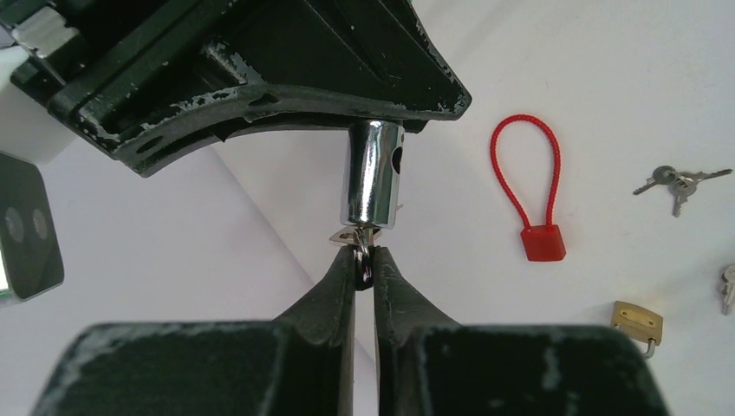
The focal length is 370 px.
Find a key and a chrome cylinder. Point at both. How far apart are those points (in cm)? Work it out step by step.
Key: at (665, 173), depth ≈ 27.9 cm
Chrome cylinder: at (376, 136), depth ≈ 13.7 cm
Gap in the image plane ≈ 22.2 cm
Depth gap = 27.9 - 13.7 = 14.2 cm
Straight-line distance = sqrt(gap in the image plane^2 + depth gap^2) = sqrt(22.2^2 + 14.2^2) = 26.4 cm
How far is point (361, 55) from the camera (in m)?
0.125
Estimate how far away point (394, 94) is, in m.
0.131
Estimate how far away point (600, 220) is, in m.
0.324
